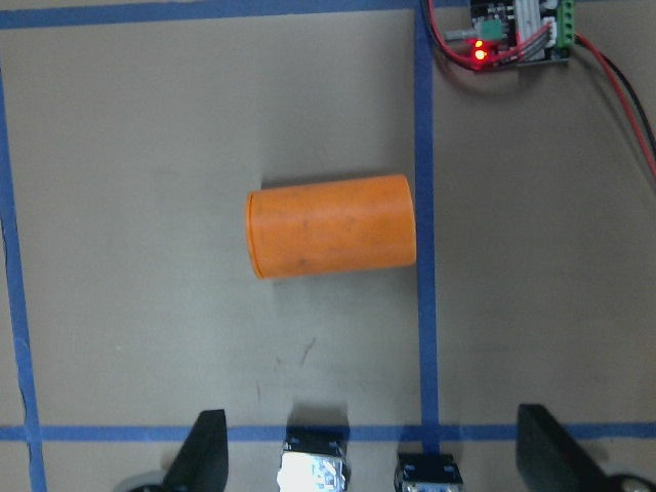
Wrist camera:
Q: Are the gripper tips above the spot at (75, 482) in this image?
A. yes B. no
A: A. yes
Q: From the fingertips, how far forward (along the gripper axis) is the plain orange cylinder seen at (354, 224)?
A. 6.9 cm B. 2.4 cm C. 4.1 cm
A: A. 6.9 cm
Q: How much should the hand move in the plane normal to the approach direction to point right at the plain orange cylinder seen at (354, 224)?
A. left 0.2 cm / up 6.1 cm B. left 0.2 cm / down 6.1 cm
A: A. left 0.2 cm / up 6.1 cm
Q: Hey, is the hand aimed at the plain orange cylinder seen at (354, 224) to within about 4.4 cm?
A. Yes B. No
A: B. No
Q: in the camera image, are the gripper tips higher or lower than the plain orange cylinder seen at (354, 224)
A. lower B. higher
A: A. lower
